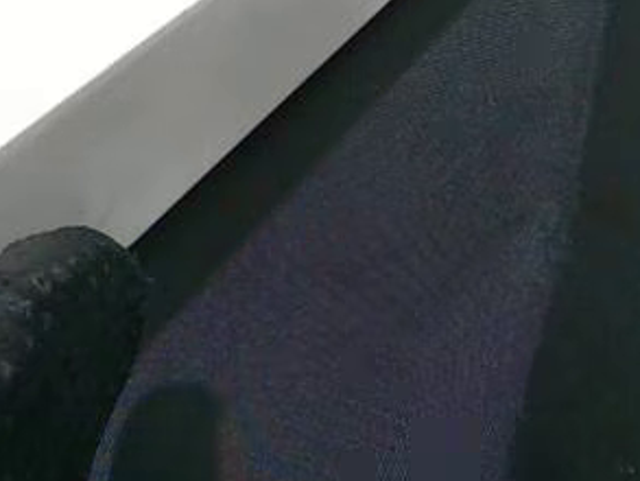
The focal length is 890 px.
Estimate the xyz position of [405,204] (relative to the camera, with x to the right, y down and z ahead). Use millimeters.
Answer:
(15, -7, 161)

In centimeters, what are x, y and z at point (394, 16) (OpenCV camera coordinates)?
(1.6, -5.0, 19.4)

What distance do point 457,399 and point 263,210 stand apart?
0.048m

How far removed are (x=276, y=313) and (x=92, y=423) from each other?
0.063 meters

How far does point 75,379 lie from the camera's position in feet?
0.258

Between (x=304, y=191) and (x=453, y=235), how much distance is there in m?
0.028

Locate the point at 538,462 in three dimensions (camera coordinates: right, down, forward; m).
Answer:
(0.031, 0.032, 0.128)

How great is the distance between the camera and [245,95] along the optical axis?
152 mm

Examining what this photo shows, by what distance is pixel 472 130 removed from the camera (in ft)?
0.569

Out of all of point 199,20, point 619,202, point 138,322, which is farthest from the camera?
point 619,202

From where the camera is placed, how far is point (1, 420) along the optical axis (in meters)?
0.066

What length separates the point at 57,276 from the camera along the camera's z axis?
0.261 ft

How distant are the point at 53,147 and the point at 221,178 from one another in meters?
0.056

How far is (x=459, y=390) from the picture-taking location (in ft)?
0.446

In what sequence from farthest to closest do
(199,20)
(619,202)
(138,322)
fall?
(619,202) > (199,20) > (138,322)

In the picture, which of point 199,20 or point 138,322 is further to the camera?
point 199,20

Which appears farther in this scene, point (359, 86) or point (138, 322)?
point (359, 86)

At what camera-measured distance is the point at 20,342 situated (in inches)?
2.79

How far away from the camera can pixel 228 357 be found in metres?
0.139

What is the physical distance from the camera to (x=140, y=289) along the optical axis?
0.096 m

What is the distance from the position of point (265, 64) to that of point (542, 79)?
0.211ft

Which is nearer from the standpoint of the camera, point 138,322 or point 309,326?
point 138,322

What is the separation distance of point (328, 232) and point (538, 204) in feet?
0.128
